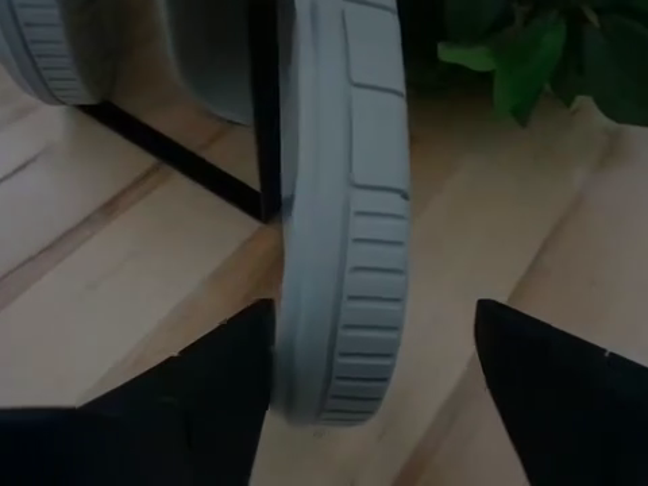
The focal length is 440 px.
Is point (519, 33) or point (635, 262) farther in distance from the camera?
point (635, 262)

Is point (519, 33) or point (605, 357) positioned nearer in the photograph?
point (605, 357)

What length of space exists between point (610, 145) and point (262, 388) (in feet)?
0.717

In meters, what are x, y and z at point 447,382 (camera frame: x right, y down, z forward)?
(0.045, 0.051, 0.156)

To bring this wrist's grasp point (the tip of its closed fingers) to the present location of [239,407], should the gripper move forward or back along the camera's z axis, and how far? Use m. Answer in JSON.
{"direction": "back", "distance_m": 0.030}

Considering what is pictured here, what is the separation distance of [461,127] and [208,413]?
0.626 feet

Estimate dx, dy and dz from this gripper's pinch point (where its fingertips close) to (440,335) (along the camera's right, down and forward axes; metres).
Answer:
(0.031, 0.015, 0.055)

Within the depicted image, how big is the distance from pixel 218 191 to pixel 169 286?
1.77 inches

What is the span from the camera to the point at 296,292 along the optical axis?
9.0 cm

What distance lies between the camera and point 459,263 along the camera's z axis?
17.9 centimetres

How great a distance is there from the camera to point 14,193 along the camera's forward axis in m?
0.180

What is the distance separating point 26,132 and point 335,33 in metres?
0.163

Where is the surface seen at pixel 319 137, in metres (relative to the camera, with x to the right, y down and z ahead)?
(-0.001, -0.022, 0.092)

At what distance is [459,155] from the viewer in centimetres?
20.6

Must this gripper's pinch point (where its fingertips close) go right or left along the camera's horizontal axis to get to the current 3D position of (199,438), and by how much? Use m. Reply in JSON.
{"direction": "left", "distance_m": 0.031}

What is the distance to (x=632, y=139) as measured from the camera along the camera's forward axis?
22.1 centimetres

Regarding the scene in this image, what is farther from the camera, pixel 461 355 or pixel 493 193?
pixel 493 193

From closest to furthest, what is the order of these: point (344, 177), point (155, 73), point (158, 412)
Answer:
point (158, 412)
point (344, 177)
point (155, 73)

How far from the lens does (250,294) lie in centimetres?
16.7

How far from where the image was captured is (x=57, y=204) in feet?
0.588

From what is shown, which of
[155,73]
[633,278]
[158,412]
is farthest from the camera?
[155,73]

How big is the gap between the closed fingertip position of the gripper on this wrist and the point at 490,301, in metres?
0.028

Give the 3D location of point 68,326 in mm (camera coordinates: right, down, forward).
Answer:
(-91, 30, 157)

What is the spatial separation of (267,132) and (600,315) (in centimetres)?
14.9

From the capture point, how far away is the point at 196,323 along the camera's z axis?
0.526 ft

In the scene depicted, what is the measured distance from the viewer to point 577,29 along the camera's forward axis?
0.159 meters

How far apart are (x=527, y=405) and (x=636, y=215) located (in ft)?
0.541
